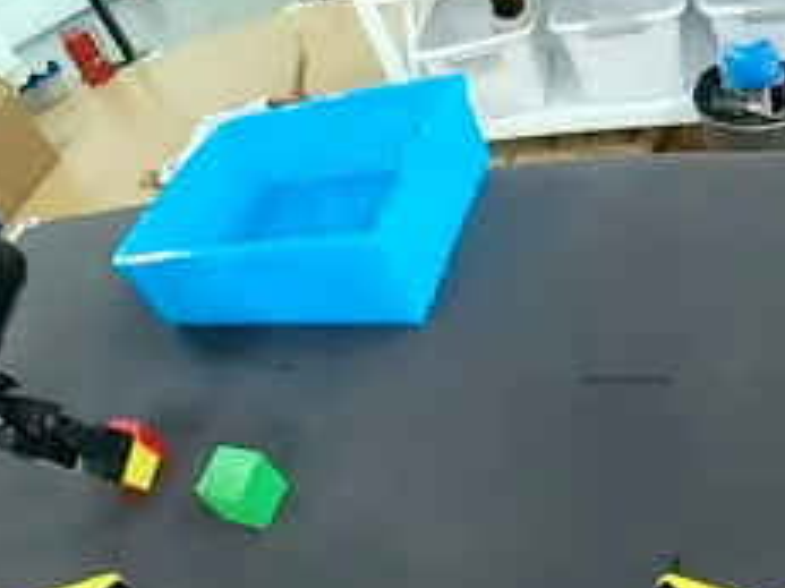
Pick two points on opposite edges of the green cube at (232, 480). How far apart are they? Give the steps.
True size ≈ 4.4 cm
Opposite edges: (205, 467), (281, 505)
Size in pixels = sqrt((281 - 205)^2 + (505 - 467)^2) = 85 px
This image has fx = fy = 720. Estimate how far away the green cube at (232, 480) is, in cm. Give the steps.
Depth = focal length * true size / size in pixels = 720 * 4.4 / 85 = 37.3 cm
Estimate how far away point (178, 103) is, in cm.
303.9
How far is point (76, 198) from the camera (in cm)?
280.4
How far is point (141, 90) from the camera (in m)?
3.491
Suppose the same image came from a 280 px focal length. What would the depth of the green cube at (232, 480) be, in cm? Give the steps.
Depth = focal length * true size / size in pixels = 280 * 4.4 / 85 = 14.5 cm
